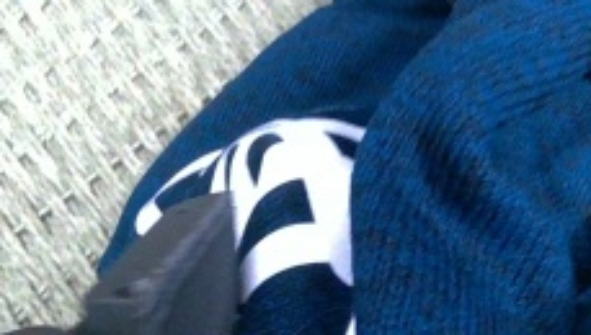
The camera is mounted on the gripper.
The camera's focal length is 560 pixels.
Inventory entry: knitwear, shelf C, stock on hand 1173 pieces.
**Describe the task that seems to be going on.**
The gripper seems to be handling a piece of cloth, perhaps to pick it up or fold it.

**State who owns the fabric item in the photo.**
Can't tell from the photo.

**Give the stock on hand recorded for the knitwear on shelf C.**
The recorded stock on hand is 1173 pieces.

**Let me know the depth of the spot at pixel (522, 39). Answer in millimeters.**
84 mm

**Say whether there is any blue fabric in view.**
Yes, there is.

